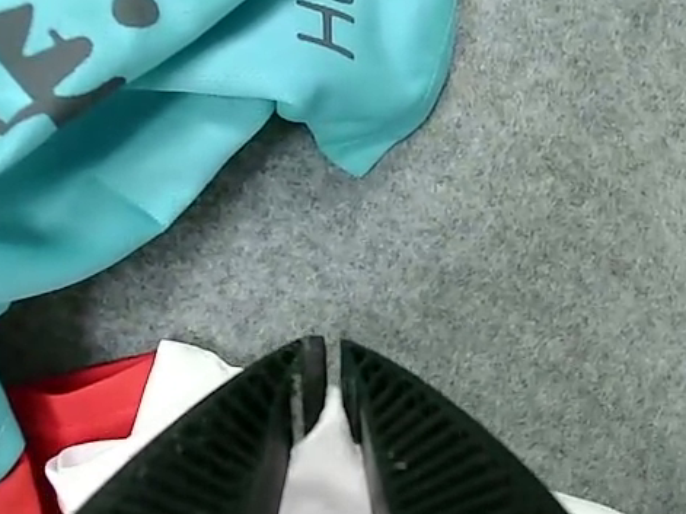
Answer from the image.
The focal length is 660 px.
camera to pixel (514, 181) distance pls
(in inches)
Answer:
About 9.6 inches.
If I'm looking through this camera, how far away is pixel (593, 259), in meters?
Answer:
The camera is 0.251 meters from pixel (593, 259).
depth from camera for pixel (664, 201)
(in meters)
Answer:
I'd estimate 0.258 meters.
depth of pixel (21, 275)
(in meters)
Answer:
Roughly 0.162 meters.
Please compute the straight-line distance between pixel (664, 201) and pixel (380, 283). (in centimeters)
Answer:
12.0 centimeters or so.
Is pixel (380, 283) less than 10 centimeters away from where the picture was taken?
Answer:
no
